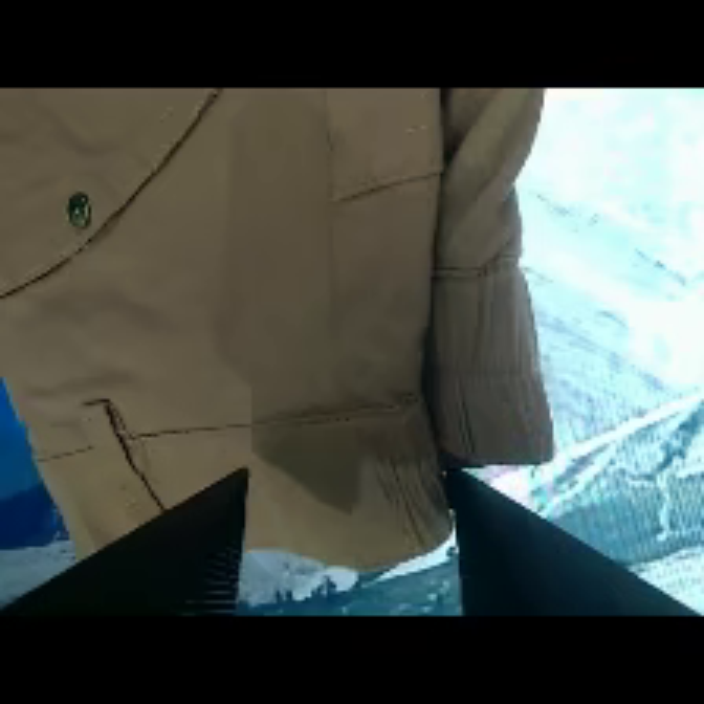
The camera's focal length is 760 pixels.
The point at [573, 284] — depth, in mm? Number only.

143

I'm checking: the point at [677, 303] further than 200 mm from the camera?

No.

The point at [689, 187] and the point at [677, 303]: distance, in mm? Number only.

20

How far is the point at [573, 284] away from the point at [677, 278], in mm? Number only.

18

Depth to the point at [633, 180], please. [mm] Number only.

132

